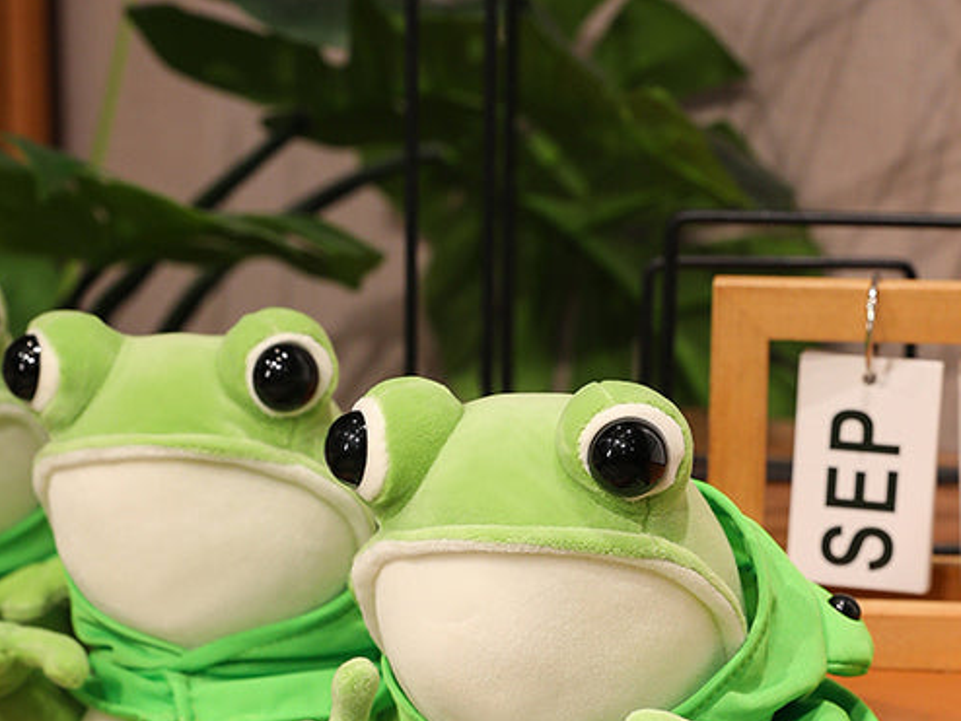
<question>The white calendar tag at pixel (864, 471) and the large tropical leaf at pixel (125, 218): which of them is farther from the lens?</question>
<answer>large tropical leaf</answer>
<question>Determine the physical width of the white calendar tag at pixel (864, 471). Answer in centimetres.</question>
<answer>6.3</answer>
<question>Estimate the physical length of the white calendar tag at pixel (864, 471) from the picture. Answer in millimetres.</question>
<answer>100</answer>
